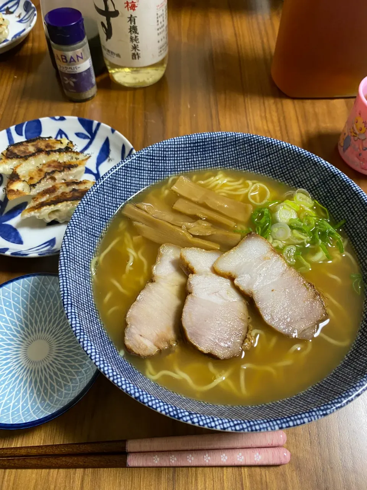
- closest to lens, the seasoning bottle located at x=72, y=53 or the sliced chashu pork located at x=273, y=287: sliced chashu pork
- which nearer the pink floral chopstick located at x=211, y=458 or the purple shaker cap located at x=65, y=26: pink floral chopstick
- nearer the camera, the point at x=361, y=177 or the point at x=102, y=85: point at x=361, y=177
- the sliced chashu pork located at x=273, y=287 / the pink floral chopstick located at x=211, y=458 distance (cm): 11.4
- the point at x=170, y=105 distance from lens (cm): 49.2
